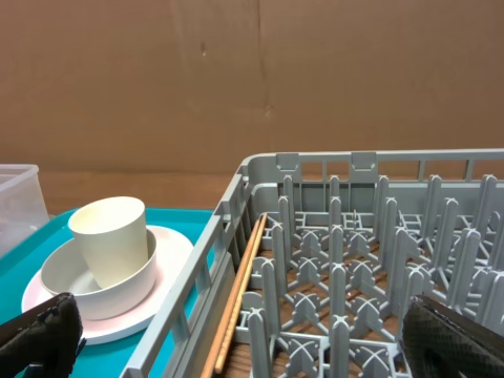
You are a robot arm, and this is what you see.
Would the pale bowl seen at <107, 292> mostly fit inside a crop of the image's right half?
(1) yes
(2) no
(2)

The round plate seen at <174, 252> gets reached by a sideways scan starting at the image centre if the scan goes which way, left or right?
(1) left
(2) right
(1)

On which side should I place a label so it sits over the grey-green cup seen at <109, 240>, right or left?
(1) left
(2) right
(1)

